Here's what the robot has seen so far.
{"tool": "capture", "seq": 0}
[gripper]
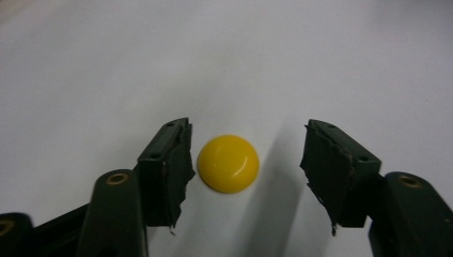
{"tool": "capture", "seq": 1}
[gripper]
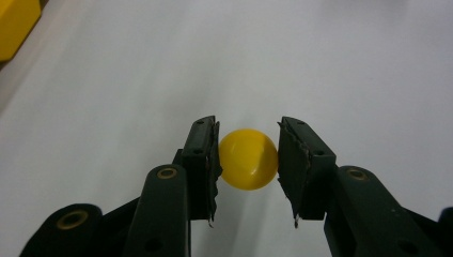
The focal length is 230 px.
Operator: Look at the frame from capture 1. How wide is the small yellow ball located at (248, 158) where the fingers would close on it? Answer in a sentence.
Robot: Edge to edge, the small yellow ball located at (248, 158) spans 23 mm.
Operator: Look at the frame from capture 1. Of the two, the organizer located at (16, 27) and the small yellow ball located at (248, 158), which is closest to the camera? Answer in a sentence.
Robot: Of the organizer located at (16, 27) and the small yellow ball located at (248, 158), nearest the camera position is the small yellow ball.
